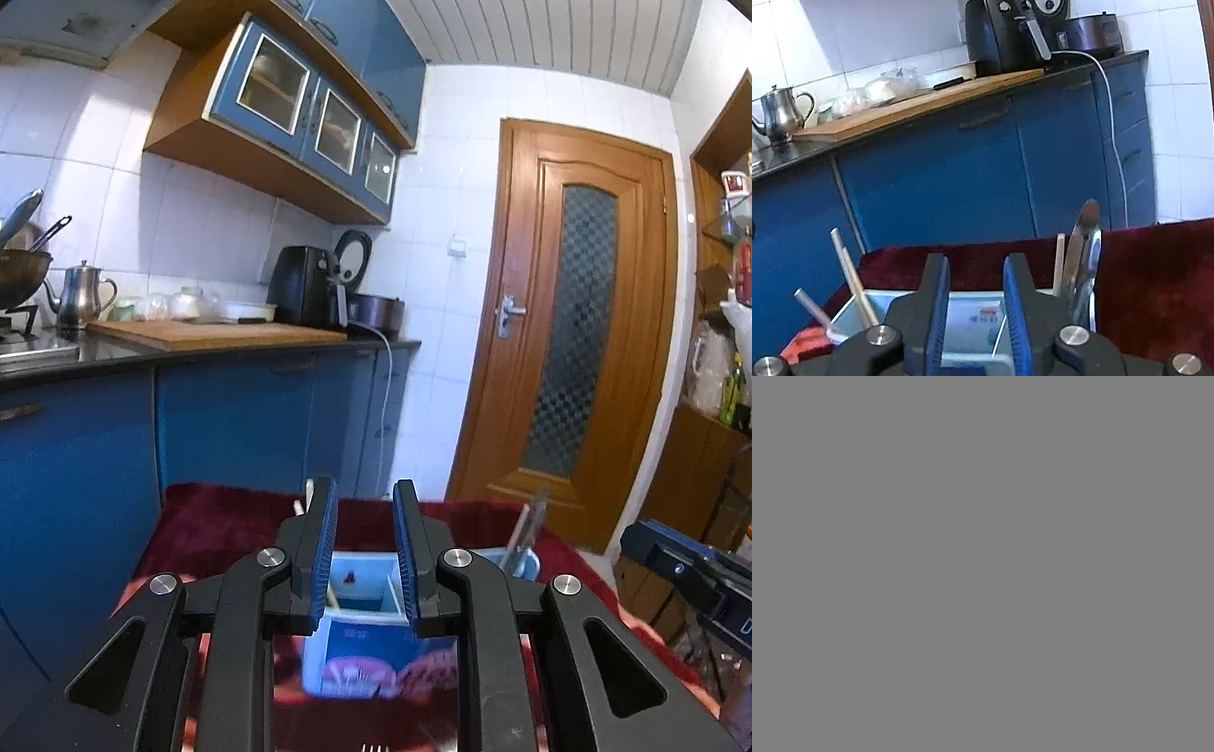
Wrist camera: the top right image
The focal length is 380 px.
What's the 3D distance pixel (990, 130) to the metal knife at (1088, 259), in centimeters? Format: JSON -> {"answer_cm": 68.2}
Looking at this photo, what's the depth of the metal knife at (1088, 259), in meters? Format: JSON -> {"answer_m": 0.236}
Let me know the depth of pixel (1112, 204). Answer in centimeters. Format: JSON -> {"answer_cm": 130.2}
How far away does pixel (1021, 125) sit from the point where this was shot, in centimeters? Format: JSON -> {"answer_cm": 95.9}
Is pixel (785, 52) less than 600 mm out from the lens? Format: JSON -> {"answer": false}
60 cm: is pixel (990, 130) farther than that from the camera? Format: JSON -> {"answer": true}
